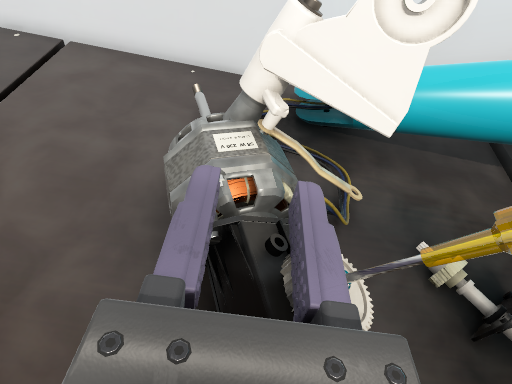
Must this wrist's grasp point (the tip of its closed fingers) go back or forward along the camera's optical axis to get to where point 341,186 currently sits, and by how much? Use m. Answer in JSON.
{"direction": "forward", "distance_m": 0.051}

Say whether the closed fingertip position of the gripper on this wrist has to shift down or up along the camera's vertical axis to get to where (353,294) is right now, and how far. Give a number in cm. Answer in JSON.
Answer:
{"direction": "down", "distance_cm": 4.3}

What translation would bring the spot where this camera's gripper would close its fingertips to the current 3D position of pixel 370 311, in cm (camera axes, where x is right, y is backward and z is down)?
(4.5, 0.8, 4.8)

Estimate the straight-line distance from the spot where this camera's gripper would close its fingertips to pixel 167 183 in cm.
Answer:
6.5

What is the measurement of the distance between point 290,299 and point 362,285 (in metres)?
0.035

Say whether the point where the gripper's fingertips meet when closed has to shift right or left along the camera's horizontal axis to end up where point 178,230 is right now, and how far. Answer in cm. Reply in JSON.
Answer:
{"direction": "left", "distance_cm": 2.4}

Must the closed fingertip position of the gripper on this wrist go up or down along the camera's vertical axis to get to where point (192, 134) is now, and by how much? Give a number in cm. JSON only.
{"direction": "up", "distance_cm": 3.1}

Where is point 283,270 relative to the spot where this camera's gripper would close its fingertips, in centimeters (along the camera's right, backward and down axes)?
(1.1, 0.9, 3.2)

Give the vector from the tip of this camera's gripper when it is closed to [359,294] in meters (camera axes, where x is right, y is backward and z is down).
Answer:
(0.042, 0.003, 0.043)

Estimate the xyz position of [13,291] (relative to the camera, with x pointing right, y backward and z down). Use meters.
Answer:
(-0.136, -0.174, 0.056)

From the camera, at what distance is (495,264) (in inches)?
9.34

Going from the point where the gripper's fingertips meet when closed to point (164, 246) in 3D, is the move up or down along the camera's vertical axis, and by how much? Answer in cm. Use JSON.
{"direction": "down", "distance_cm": 1.7}

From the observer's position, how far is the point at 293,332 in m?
0.067

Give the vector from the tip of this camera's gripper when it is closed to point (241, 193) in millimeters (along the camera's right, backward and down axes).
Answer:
(-8, -29, 2)

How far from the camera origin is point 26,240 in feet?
0.637

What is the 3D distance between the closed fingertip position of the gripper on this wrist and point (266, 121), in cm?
5.3

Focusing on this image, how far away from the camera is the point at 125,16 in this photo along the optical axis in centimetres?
33.5

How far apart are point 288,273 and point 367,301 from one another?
3.5 centimetres

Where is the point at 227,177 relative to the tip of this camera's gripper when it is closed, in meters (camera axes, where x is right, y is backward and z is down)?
(-0.014, -0.024, -0.006)

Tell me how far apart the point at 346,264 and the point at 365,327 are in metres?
0.027
